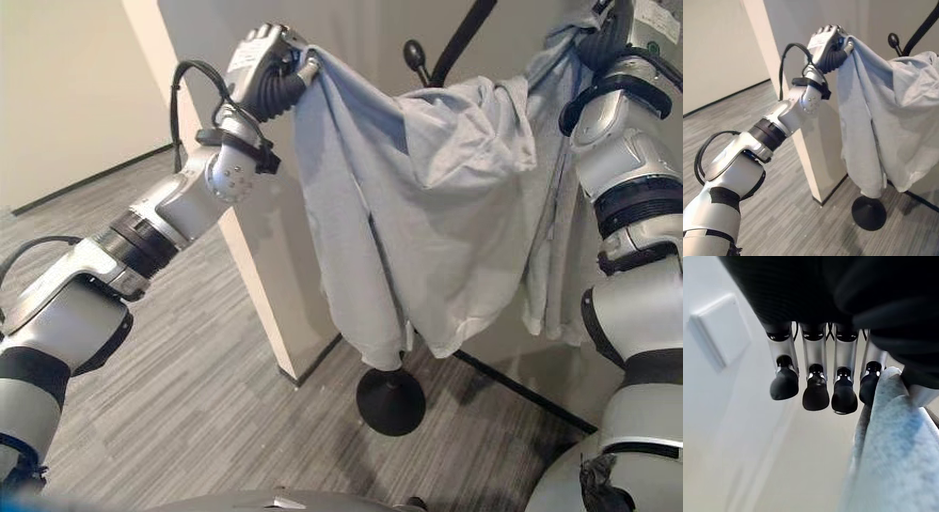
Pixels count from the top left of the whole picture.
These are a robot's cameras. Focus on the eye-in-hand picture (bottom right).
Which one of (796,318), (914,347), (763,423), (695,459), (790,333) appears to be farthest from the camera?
(763,423)

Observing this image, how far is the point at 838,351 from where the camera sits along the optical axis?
0.14 metres

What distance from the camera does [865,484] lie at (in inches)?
2.27

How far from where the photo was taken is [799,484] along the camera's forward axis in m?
0.52

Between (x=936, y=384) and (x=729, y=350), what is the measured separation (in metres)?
0.33

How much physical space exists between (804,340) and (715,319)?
0.22 m

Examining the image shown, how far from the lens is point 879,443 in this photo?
0.06 metres

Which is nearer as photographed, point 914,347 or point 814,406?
point 914,347

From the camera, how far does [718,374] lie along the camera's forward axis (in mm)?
308

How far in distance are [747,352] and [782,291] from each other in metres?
0.33

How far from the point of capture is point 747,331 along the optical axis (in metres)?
0.37

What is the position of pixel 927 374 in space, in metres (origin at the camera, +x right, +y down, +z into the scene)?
(0.051, -0.004, 0.069)

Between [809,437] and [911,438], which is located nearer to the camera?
[911,438]

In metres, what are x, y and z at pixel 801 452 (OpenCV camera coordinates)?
(-0.033, 0.238, 0.569)

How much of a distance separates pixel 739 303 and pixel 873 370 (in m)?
0.31

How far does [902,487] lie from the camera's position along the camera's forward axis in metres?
0.05

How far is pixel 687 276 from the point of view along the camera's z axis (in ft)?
0.78
